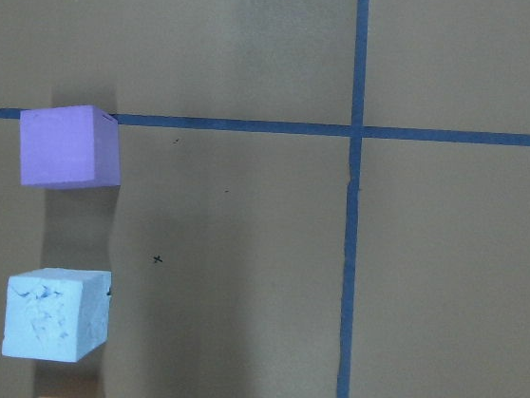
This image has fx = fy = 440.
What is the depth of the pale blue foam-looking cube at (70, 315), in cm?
35.0
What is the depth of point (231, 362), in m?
0.370
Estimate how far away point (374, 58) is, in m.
0.389
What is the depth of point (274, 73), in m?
0.394
